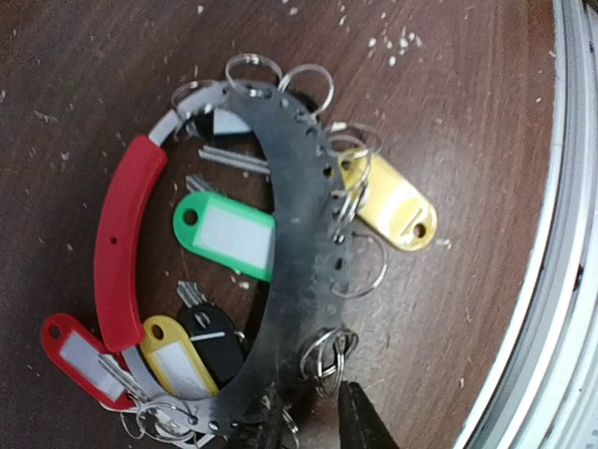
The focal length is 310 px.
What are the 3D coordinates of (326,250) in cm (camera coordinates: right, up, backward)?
(0.6, -0.6, -10.7)

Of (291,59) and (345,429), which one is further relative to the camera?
(291,59)

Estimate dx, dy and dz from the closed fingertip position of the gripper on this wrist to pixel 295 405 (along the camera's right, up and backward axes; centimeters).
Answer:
(-0.6, -1.4, -1.6)

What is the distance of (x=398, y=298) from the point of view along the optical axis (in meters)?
0.119

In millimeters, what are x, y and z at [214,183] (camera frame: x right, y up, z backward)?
(-35, 19, -113)

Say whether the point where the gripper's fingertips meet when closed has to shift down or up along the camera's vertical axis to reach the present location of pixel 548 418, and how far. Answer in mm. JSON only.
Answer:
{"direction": "down", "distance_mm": 56}

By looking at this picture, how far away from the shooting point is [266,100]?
11.2cm

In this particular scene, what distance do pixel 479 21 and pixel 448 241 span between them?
13.9cm

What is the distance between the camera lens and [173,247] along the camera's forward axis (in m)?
0.109

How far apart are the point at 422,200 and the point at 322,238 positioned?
0.045 m

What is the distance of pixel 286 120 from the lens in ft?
0.365

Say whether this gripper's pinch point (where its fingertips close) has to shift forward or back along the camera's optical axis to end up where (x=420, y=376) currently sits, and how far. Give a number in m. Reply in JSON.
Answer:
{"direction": "forward", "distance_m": 0.024}

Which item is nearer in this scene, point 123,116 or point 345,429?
point 345,429

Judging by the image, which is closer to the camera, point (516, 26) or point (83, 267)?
point (83, 267)

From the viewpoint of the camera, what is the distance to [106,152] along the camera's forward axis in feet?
0.354

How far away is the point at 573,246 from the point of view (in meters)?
0.136

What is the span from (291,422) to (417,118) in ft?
0.451

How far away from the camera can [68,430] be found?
0.308 ft

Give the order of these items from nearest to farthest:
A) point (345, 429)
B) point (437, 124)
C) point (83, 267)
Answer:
point (345, 429) < point (83, 267) < point (437, 124)

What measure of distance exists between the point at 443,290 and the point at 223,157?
10.3 cm

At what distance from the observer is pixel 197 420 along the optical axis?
3.88 inches

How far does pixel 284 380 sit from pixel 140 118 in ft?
0.381

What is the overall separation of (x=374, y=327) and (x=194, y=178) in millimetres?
89

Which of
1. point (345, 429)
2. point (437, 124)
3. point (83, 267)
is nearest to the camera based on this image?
point (345, 429)

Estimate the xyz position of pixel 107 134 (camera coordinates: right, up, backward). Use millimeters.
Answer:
(-83, 41, -108)

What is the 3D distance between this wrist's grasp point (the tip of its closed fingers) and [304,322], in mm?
25

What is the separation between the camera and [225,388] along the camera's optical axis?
3.96 inches
